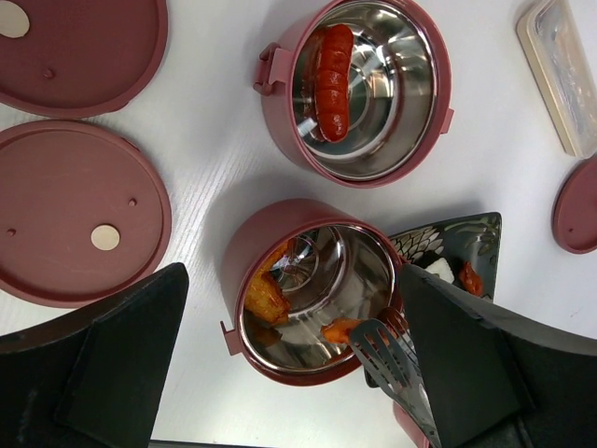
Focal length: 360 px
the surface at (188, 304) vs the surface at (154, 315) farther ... the surface at (188, 304)
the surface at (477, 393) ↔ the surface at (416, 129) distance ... 27cm
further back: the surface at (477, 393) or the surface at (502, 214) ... the surface at (502, 214)
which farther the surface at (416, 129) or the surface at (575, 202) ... the surface at (575, 202)
